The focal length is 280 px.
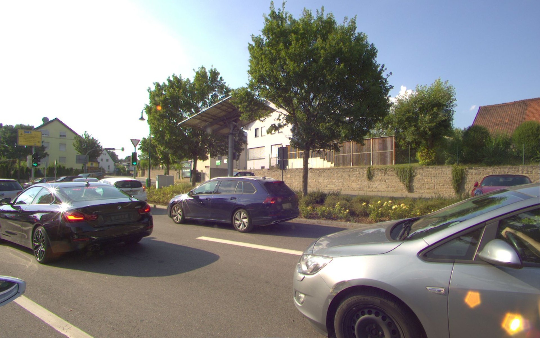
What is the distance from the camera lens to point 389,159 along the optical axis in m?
24.4

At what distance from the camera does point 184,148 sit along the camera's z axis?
2015cm

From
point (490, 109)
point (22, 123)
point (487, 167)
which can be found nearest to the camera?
point (487, 167)

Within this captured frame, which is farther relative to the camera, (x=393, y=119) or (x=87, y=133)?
(x=87, y=133)

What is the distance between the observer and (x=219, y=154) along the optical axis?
18776mm

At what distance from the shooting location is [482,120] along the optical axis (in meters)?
34.9

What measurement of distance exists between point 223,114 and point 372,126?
25.9 ft

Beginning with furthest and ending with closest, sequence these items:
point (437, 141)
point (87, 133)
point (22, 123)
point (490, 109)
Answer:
point (87, 133), point (22, 123), point (490, 109), point (437, 141)

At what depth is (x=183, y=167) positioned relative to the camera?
46.7 metres

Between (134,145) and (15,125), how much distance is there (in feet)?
107

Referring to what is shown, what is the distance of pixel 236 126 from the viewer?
1560 cm

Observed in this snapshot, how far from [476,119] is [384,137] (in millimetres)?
19552

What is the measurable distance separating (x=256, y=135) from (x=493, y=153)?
30.5m

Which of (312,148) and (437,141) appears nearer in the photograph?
(312,148)

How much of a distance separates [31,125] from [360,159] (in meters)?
50.9

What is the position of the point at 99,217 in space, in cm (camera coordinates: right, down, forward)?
(-304, 74, 491)

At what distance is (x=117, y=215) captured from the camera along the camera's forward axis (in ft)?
17.0

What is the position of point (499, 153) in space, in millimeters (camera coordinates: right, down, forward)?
(14949, -1314, 18048)

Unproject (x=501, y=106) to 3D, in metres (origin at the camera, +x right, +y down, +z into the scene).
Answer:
(29.83, -8.31, 35.62)

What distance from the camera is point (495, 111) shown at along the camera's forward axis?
3520 centimetres

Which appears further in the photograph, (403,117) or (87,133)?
(87,133)

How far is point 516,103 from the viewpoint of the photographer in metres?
34.6

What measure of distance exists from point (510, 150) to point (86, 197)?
2295 centimetres
